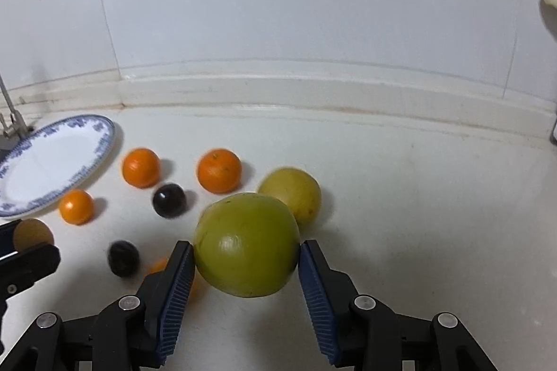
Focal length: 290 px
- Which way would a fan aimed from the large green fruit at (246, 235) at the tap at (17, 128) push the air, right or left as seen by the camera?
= left
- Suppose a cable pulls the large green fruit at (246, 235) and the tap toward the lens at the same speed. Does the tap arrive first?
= no
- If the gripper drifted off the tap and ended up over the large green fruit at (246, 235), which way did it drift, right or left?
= right
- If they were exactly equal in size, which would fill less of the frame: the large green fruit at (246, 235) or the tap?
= the tap
